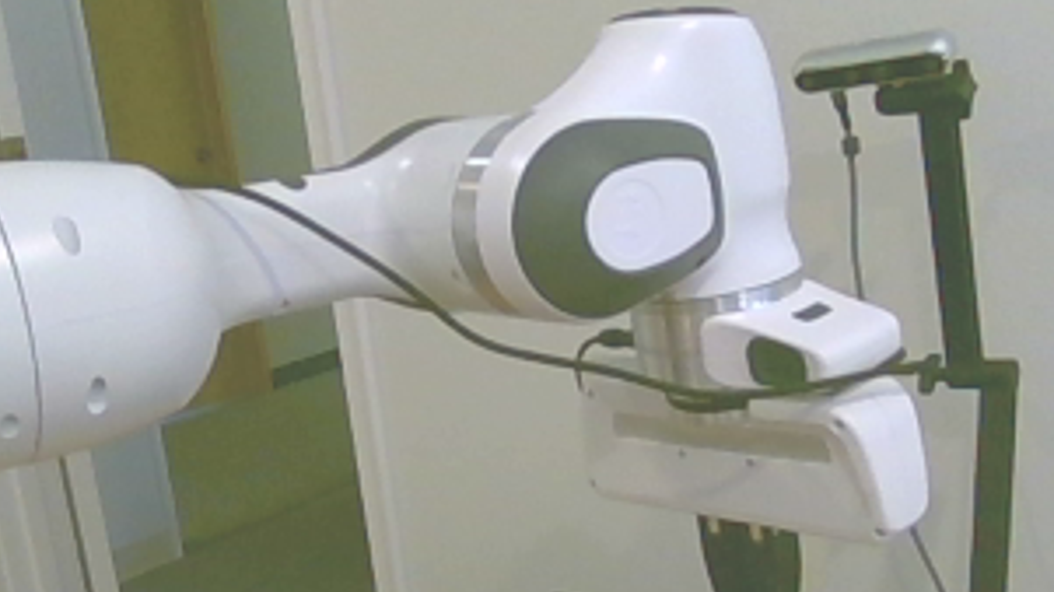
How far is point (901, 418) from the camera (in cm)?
63.4
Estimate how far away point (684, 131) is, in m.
0.596
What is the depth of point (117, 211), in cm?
47.3
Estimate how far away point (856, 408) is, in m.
0.621
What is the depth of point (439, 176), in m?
0.626
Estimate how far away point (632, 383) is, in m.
0.729
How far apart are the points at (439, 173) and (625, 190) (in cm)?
9.2
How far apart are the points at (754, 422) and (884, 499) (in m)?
0.077
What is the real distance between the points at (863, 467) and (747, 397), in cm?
7.0
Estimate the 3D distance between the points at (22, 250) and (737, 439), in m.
0.375
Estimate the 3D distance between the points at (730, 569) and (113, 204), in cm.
39.5
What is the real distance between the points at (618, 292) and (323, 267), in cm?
14.2
